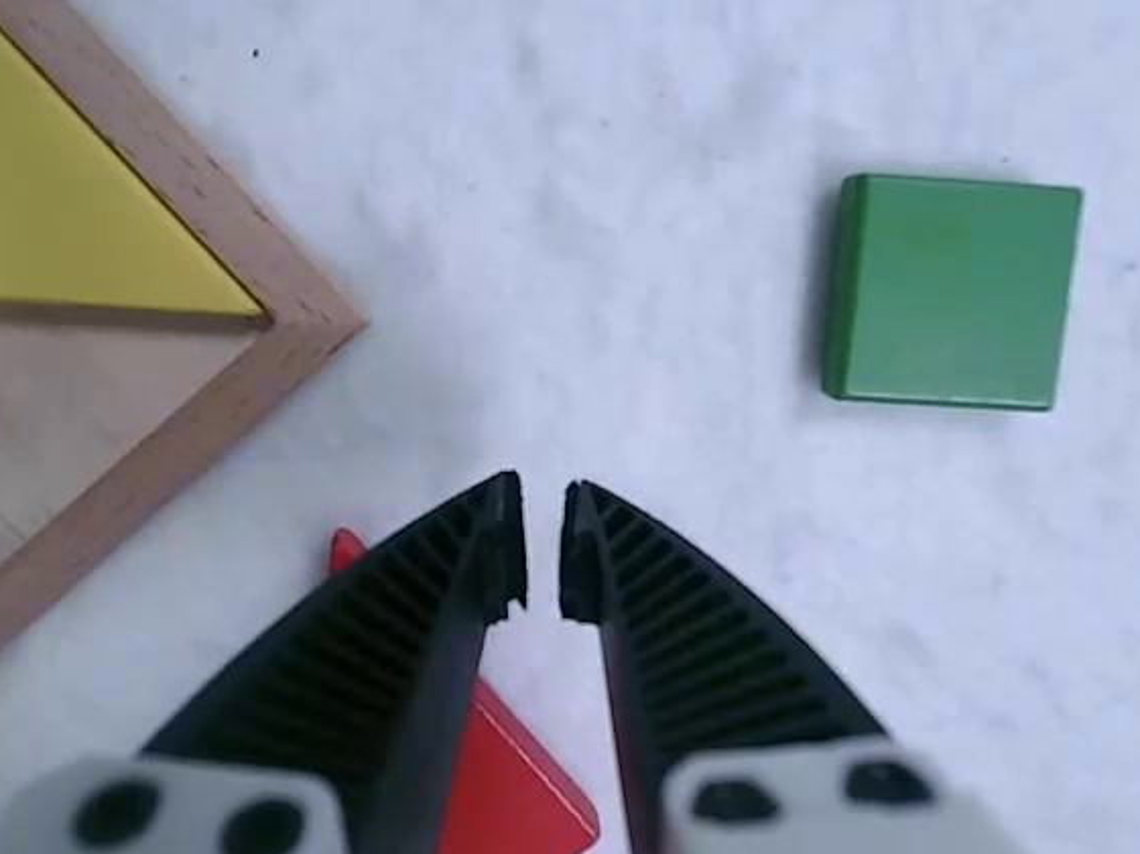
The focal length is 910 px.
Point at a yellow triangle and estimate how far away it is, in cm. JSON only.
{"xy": [23, 210], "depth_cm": 13.3}
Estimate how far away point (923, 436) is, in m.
0.154
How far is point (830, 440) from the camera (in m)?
0.153
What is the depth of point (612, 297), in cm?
14.8
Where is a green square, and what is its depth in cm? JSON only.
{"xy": [952, 271], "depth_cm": 14.0}
